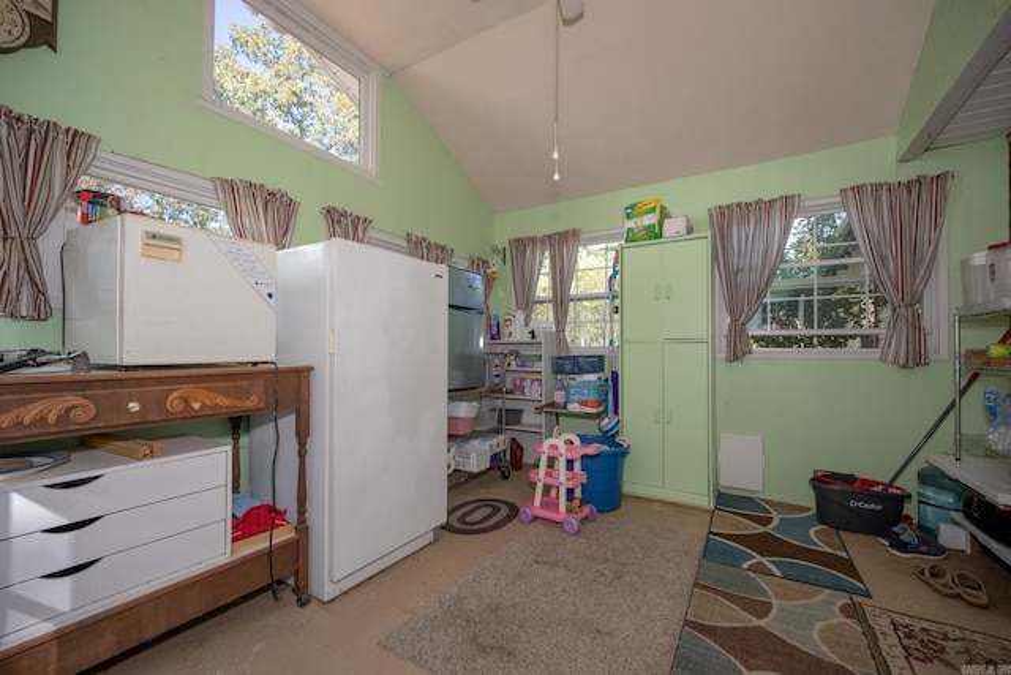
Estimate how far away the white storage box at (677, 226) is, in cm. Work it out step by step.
Opposite edges: (661, 229), (692, 225)
Physical span parallel to the image plane ≈ 24.2 cm
Span in the image = sqrt((692 - 661)^2 + (229 - 225)^2) = 31 px
Focal length ≈ 400 px
Distance from the camera = focal length * physical span / span in the image = 400 * 24.2 / 31 = 312.3 cm
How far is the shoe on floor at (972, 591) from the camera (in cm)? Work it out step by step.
Opposite edges: (963, 571), (981, 607)
Physical span parallel to the image plane ≈ 18.5 cm
Span in the image = sqrt((981 - 963)^2 + (607 - 571)^2) = 40 px
Distance from the camera = focal length * physical span / span in the image = 400 * 18.5 / 40 = 185.0 cm
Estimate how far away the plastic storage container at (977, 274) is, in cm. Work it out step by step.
Opposite edges: (973, 252), (978, 303)
Physical span parallel to the image plane ≈ 29.2 cm
Span in the image = sqrt((978 - 973)^2 + (303 - 252)^2) = 51 px
Distance from the camera = focal length * physical span / span in the image = 400 * 29.2 / 51 = 229.0 cm
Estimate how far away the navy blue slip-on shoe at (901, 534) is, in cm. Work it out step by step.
Opposite edges: (877, 539), (917, 537)
Physical span parallel to the image plane ≈ 23.5 cm
Span in the image = sqrt((917 - 877)^2 + (539 - 537)^2) = 40 px
Distance from the camera = focal length * physical span / span in the image = 400 * 23.5 / 40 = 235.0 cm
